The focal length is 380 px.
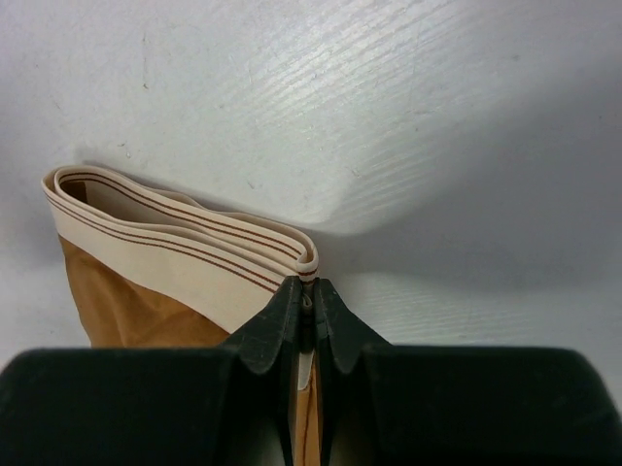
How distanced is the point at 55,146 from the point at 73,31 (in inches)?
2.48

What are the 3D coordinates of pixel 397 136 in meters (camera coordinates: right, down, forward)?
(0.029, -0.031, 0.126)

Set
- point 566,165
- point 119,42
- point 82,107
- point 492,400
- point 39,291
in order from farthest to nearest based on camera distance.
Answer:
point 39,291, point 82,107, point 119,42, point 566,165, point 492,400

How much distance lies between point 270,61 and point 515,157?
8.5 cm

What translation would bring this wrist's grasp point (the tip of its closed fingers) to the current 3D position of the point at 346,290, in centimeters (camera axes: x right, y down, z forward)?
(1.9, 0.6, 1.4)

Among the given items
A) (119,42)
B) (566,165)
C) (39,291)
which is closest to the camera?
(566,165)

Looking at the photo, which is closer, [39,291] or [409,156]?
[409,156]

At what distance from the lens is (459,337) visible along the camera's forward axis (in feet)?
0.499

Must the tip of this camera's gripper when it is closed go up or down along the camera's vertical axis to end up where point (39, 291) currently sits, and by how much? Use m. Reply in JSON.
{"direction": "down", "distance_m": 0.025}

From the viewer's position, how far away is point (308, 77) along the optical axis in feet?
0.420

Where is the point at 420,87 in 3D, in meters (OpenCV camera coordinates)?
(0.034, -0.044, 0.116)

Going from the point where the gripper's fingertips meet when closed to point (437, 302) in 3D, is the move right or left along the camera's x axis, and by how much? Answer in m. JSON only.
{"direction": "right", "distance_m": 0.053}

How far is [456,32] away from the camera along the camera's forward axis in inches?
4.17

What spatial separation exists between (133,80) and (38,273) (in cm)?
18.2

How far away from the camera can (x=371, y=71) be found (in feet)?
0.392

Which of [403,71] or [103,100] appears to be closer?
[403,71]

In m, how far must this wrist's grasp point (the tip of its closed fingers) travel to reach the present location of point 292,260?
0.012

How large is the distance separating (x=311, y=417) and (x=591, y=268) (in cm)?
14.7

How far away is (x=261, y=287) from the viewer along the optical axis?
6.55 inches

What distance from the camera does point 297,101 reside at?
0.437 feet

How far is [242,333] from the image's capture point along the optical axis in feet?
0.289

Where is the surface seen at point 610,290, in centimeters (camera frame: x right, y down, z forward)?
(9.7, 1.9, 12.1)

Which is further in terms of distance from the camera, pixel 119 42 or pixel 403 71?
pixel 119 42

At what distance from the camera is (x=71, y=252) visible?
0.203 meters

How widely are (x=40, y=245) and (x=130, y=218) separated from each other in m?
0.104

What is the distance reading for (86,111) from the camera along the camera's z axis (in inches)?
6.89
